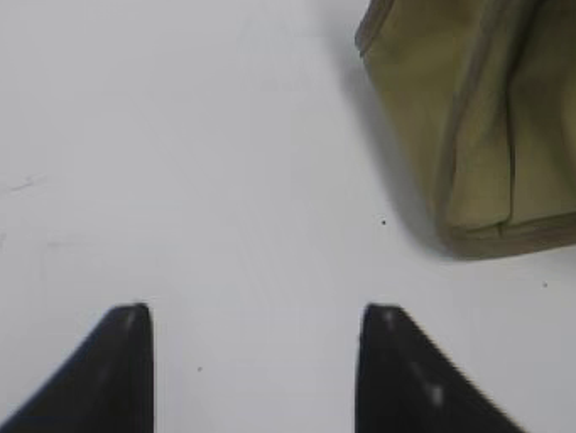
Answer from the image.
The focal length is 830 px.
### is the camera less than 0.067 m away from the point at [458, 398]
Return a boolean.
false

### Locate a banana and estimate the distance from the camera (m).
no banana visible

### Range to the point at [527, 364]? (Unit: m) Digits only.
0.397

